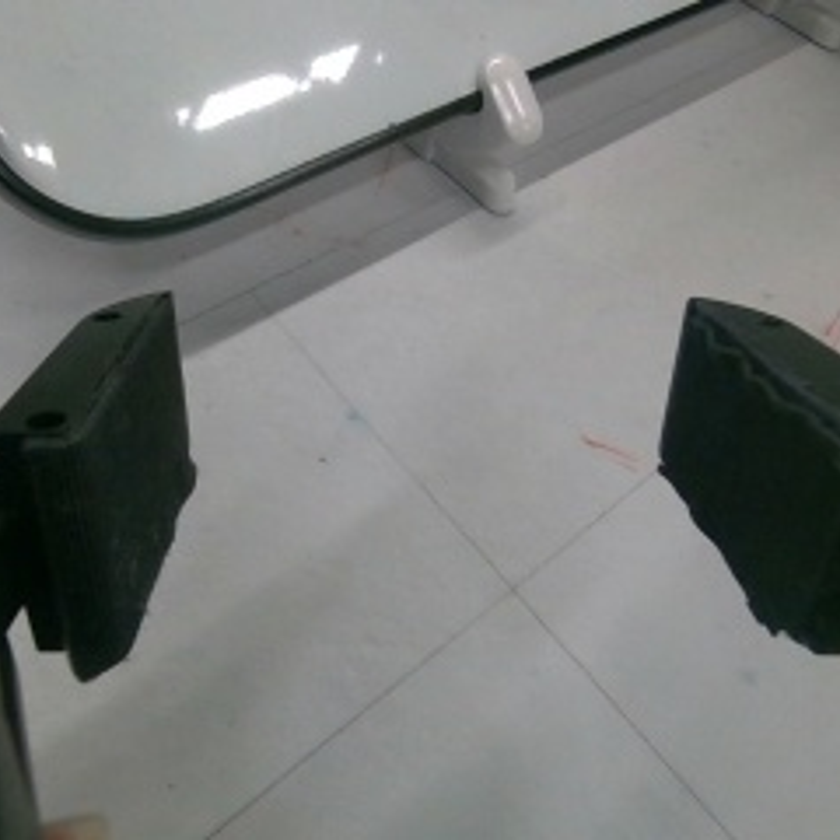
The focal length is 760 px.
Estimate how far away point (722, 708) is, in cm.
14.0
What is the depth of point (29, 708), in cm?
12.5
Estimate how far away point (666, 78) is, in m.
0.254
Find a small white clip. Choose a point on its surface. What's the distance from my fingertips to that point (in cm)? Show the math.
Where the fingertips would meet: at (415, 387), depth: about 10.8 cm
Small white clip: at (467, 148), depth: about 19.8 cm
Forward = object depth - fingertip depth = 19.8 - 10.8 = 9.0 cm
Right of the fingertips: about 1.8 cm
Down from the fingertips: about -6.6 cm
Straight-line distance = sqrt(forward^2 + right^2 + down^2) = sqrt(9.0^2 + 1.8^2 + (-6.6)^2) = 11.3 cm
